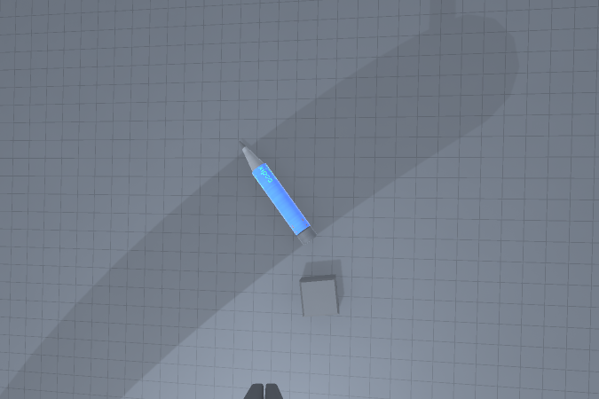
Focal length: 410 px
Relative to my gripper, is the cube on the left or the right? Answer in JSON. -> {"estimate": "right"}
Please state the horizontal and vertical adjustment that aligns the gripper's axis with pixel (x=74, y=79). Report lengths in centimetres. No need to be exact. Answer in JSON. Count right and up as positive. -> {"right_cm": -19, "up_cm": 7}
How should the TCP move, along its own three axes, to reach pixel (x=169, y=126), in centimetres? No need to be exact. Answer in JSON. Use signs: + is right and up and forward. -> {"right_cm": -10, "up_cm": 3, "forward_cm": 29}
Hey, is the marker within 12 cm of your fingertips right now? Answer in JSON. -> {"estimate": false}
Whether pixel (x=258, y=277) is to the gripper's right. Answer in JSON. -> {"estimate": false}
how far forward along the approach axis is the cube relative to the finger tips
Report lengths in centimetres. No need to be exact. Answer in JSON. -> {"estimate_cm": 19}
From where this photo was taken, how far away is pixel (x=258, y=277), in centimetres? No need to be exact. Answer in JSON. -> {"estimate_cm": 35}
